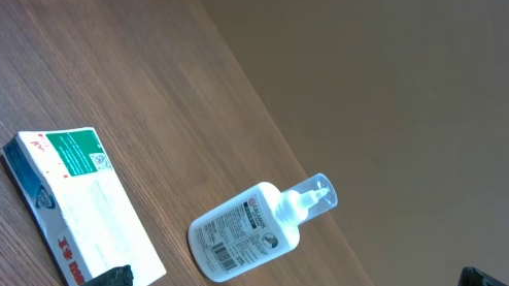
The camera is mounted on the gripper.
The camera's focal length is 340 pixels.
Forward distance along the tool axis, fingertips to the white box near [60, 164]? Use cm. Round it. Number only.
12
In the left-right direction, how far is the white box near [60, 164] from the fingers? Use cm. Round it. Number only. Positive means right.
-15
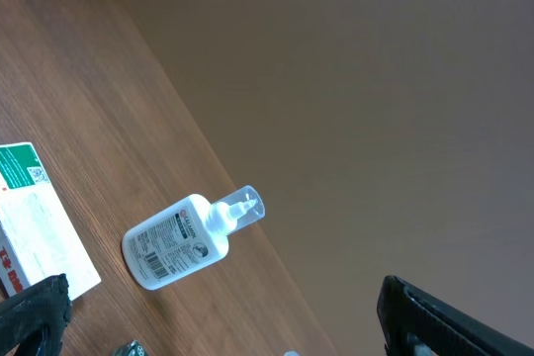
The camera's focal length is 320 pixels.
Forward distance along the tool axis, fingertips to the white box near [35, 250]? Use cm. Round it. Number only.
10
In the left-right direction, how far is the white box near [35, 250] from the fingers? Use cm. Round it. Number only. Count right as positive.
-12
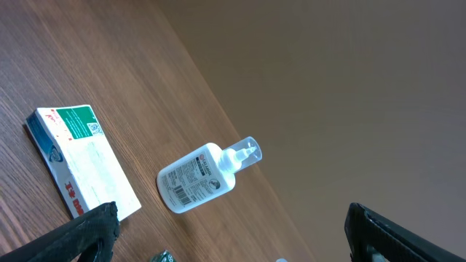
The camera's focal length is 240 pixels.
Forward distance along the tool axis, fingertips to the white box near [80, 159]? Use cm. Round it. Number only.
11
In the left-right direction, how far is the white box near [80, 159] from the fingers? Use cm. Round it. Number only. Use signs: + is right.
-14
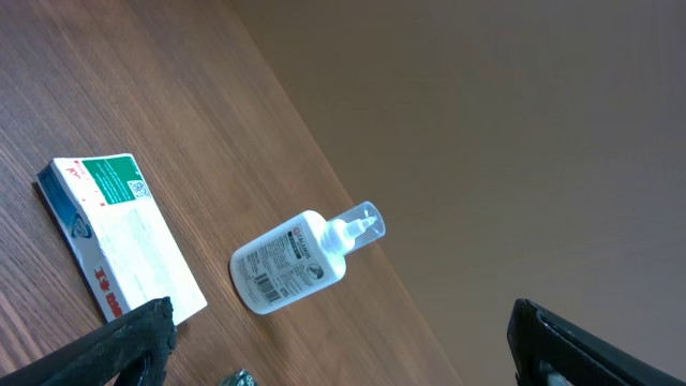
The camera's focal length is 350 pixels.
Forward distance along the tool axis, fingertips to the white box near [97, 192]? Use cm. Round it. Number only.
12
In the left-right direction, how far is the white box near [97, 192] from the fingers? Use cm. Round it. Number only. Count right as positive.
-15
